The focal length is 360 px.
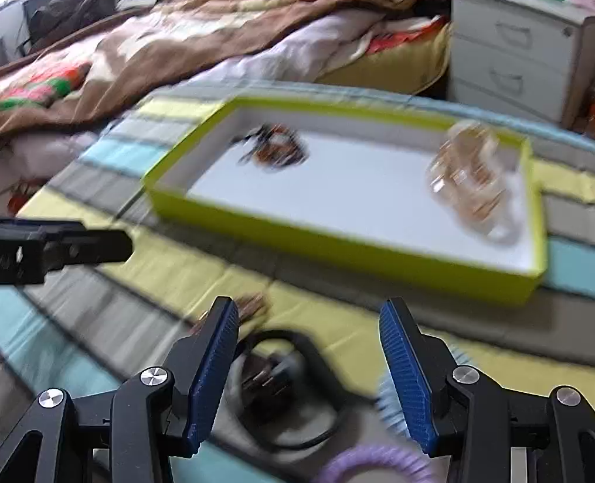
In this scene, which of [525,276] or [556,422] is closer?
[556,422]

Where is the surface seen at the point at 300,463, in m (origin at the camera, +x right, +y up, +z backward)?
(0.001, -0.105, -0.147)

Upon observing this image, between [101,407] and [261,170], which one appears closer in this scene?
[101,407]

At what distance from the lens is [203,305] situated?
0.215m

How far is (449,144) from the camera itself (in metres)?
0.234

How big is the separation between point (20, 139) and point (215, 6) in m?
1.026

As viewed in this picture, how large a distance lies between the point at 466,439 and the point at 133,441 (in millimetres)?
65

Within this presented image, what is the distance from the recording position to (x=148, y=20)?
133.0 centimetres

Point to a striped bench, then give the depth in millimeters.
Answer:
(169, 292), 224 millimeters

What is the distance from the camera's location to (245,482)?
0.142 metres

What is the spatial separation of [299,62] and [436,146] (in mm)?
499

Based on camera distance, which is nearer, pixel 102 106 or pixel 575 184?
pixel 575 184

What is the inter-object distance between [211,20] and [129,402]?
4.292 ft

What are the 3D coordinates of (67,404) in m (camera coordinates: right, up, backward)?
(-0.053, -0.039, -0.065)

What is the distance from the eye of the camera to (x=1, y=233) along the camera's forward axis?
0.322ft

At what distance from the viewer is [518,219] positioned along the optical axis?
23.1 centimetres

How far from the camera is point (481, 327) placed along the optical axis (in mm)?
183

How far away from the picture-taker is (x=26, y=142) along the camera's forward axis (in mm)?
511
